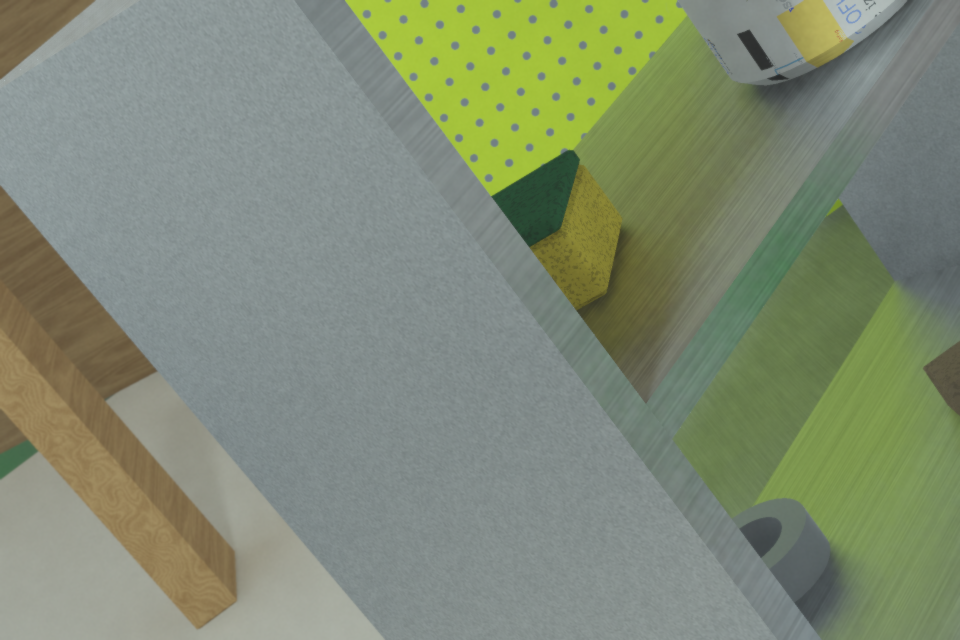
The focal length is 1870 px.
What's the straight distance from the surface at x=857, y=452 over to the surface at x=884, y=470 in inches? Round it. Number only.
1
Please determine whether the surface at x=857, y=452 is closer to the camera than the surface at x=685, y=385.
No
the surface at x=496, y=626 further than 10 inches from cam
Yes
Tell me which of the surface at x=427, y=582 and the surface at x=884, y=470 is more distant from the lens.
surface at x=884, y=470
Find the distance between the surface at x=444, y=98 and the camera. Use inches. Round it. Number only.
41
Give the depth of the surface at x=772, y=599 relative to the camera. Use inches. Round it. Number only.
22
